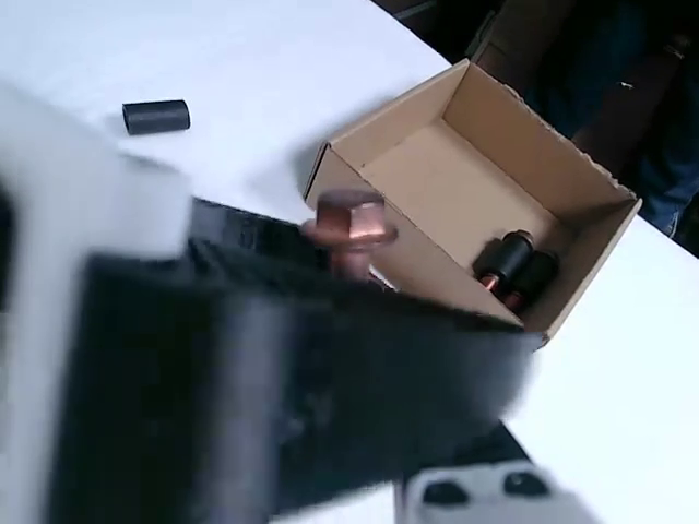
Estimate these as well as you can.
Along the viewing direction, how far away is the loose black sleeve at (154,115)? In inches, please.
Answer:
11.1 inches
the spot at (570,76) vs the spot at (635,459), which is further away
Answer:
the spot at (570,76)
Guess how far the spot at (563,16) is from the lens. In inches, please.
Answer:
38.5 inches
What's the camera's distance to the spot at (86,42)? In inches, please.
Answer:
12.4 inches
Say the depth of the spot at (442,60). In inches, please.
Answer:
17.3 inches
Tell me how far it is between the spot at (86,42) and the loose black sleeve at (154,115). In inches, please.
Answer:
3.4 inches
